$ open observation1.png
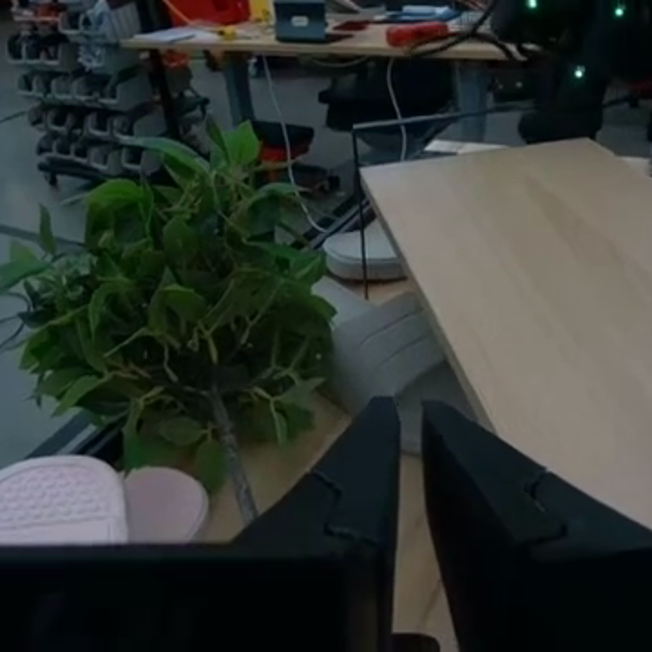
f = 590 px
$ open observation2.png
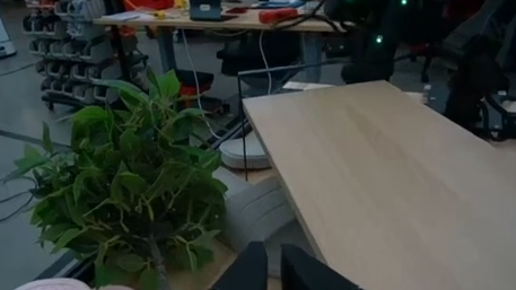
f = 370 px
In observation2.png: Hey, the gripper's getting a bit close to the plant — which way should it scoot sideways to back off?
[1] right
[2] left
1
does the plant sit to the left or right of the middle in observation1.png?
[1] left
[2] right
1
